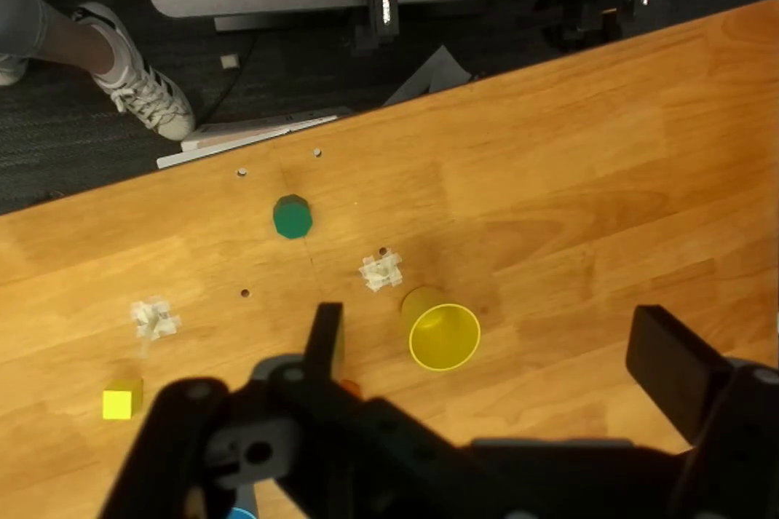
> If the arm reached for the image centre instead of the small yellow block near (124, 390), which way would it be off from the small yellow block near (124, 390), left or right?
right
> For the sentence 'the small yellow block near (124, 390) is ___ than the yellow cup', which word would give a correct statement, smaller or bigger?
smaller
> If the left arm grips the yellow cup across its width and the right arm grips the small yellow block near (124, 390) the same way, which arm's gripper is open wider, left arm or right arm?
left arm
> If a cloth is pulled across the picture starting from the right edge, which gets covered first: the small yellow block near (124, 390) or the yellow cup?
the yellow cup
